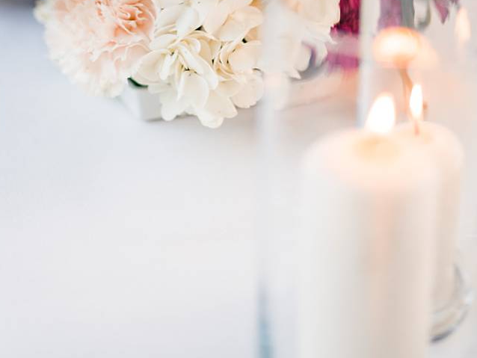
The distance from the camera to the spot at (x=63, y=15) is 42.3 inches.
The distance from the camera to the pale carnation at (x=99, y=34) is 41.4 inches.
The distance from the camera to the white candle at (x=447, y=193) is 34.4 inches.
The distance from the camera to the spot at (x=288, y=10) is 33.4 inches.
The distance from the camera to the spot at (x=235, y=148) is 42.8 inches.
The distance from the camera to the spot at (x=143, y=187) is 41.8 inches.
